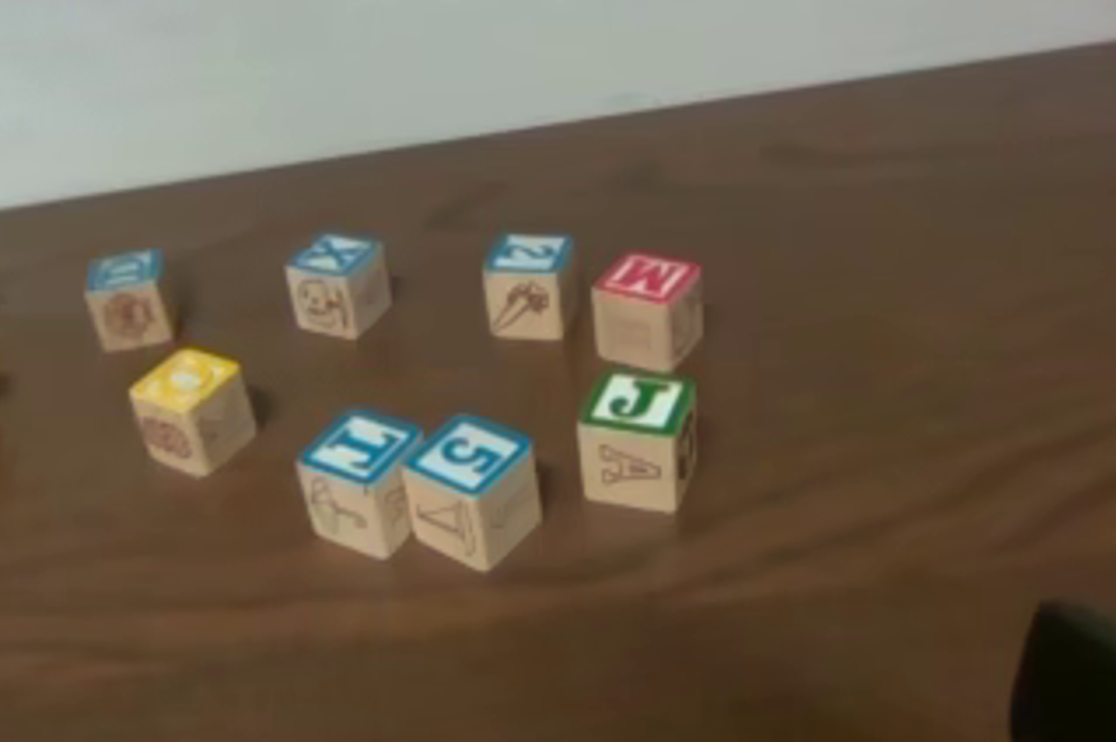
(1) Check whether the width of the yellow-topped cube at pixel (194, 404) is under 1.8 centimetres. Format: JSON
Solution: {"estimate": false}
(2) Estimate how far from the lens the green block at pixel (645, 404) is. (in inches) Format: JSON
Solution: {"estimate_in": 13.5}
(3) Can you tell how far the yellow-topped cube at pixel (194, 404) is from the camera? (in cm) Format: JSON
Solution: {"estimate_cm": 38.5}
